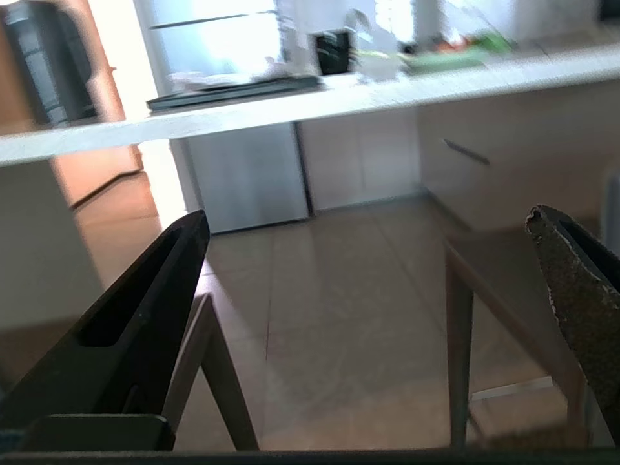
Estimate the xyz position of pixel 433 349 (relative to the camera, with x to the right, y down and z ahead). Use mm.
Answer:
(386, 364, 1272)

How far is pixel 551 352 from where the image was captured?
41.9 centimetres

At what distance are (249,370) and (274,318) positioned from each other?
0.274 m

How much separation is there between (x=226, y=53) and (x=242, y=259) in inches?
40.98

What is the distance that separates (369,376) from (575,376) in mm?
879

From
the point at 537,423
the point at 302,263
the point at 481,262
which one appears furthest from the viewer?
the point at 302,263

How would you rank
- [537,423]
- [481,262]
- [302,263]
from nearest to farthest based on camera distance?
[481,262] → [537,423] → [302,263]

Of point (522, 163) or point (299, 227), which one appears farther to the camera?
point (299, 227)

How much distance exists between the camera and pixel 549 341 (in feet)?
1.422

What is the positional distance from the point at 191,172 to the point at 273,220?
0.528m

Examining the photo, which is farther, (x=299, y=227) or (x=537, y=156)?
(x=299, y=227)

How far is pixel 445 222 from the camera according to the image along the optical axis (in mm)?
2079

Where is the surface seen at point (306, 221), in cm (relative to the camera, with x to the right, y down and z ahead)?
(-1.8, -6.5, 240.4)

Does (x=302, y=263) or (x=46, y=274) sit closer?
(x=46, y=274)

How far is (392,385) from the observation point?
3.815ft

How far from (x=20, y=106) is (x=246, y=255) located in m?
1.341

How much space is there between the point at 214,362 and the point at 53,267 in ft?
2.326

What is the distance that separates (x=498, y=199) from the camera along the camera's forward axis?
148.9cm

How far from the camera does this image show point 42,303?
1116mm

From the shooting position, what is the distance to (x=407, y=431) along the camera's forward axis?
3.335ft

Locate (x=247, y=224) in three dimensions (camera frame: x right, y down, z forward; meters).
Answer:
(-0.362, -0.047, 2.464)

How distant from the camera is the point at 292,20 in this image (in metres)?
2.612

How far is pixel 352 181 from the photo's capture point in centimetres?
250.2
